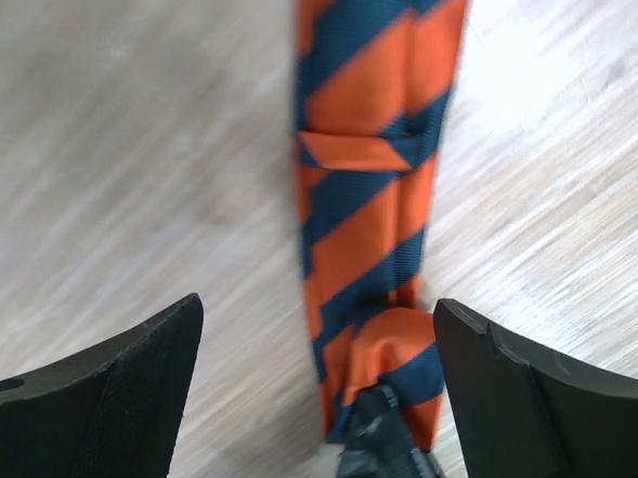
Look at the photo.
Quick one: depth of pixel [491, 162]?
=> Approximately 6.8 in.
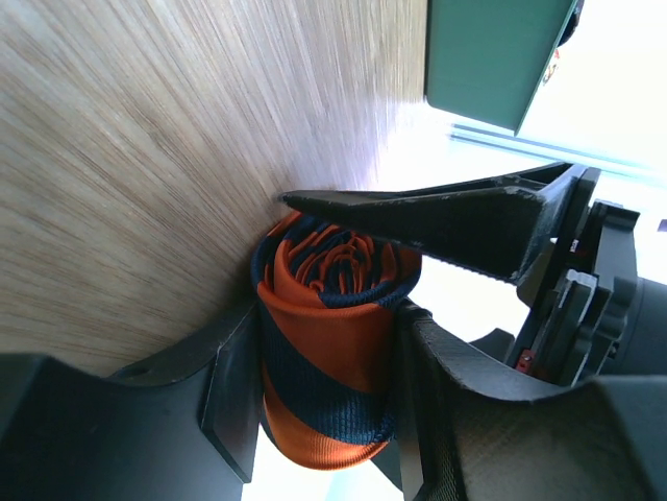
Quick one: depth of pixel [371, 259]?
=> Approximately 5.1 in.
